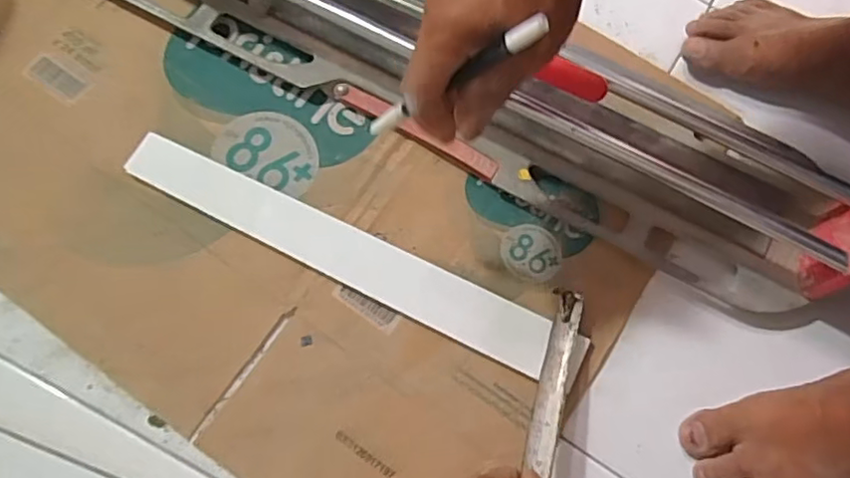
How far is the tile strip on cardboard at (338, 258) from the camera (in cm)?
48.6
